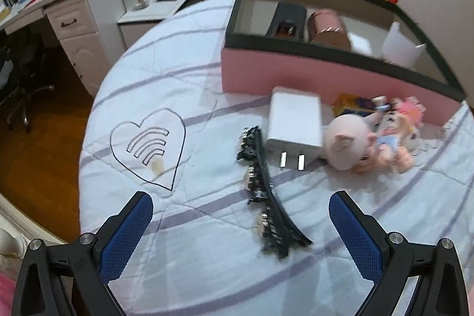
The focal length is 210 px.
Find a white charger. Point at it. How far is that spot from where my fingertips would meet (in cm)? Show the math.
Where the fingertips would meet: at (238, 187), depth ≈ 13.1 cm
White charger: at (294, 119), depth ≈ 14.7 cm
Ahead = object depth - fingertip depth = 14.7 - 13.1 = 1.6 cm
Right of the fingertips ≈ 4.0 cm
Down from the fingertips ≈ -4.3 cm
Distance = √(ahead² + right² + down²) = √(1.6² + 4.0² + (-4.3)²) = 6.1 cm
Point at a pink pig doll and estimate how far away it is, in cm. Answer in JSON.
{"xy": [351, 143], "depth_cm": 12.3}
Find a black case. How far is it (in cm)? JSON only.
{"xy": [286, 17], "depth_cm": 23.8}
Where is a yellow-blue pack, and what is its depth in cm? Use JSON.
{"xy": [351, 107], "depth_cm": 16.4}
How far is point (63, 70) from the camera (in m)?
1.278
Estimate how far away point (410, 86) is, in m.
0.148
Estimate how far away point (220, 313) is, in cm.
9.1
